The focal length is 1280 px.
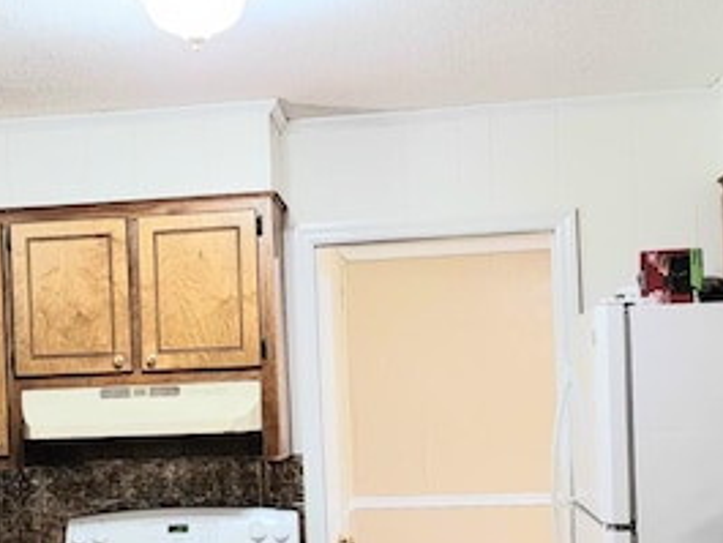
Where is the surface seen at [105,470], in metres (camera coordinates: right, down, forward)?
(-0.82, 0.63, 3.99)

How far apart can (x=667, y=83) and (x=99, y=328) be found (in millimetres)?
1806

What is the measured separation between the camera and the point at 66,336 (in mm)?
3734

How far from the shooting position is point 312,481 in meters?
3.98

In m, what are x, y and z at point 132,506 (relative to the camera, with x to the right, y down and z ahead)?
(-0.73, 0.75, 3.99)

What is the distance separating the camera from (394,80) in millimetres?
3655

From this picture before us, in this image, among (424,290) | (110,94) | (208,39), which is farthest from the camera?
(424,290)

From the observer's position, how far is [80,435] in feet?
12.1

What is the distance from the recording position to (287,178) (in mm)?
4094

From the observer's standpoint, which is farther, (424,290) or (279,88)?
(424,290)

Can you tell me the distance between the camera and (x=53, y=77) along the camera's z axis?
11.1 ft

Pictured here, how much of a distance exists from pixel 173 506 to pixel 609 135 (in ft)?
5.80

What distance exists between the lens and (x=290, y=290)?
160 inches

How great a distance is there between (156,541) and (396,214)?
1.26 meters

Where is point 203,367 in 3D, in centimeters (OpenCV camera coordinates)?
(-46, 28, 371)

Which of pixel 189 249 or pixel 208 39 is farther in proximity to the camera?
pixel 189 249

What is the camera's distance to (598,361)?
10.3ft

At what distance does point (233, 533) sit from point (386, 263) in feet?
11.1

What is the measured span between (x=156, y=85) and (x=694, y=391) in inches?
64.1

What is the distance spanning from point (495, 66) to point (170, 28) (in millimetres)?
1171

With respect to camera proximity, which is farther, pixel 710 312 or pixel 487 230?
pixel 487 230

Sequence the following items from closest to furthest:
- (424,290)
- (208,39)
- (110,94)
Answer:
(208,39)
(110,94)
(424,290)

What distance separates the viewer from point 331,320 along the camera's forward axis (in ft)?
16.2
